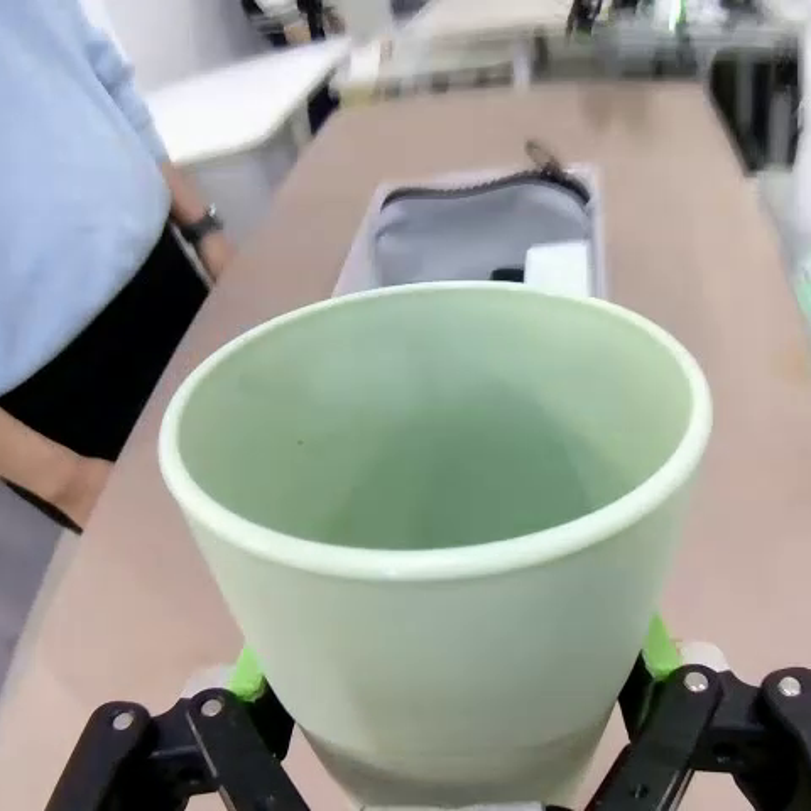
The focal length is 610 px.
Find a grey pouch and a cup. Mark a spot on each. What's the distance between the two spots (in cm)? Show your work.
Grey pouch: pixel (451, 232), depth ≈ 51.1 cm
Cup: pixel (429, 480), depth ≈ 14.6 cm
Offset across the image ≈ 17.6 cm
Depth offset = 51.1 - 14.6 = 36.5 cm
Distance = √(offset across the image² + depth offset²) = √(17.6² + 36.5²) = 40.5 cm
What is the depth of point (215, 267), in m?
0.784
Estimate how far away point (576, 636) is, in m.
0.075
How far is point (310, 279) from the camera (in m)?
0.627
